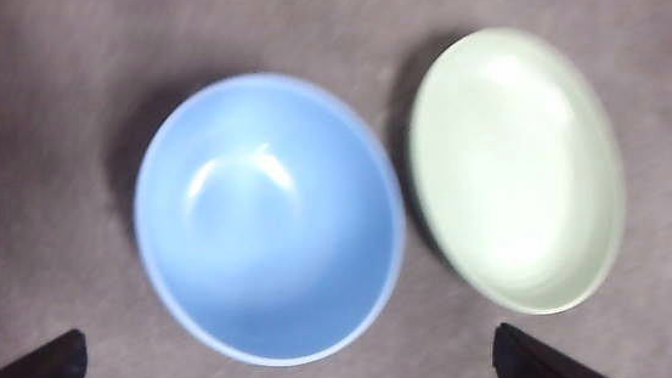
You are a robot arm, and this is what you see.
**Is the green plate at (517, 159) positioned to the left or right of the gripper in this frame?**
Pretty sure it's right.

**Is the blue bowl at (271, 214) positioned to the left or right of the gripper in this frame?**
Pretty sure it's left.

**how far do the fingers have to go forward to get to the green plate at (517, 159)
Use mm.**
Roughly 292 millimetres ahead of the tips.

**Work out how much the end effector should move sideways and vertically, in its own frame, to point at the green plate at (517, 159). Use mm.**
You'd move 165 millimetres to the right and 38 millimetres down.

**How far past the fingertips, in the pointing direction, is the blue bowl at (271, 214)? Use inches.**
About 7.3 inches along the axis.

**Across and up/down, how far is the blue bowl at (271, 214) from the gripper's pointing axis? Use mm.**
The alignment correction needed for the blue bowl at (271, 214) in the gripper frame is 13 millimetres to the left and 41 millimetres down.

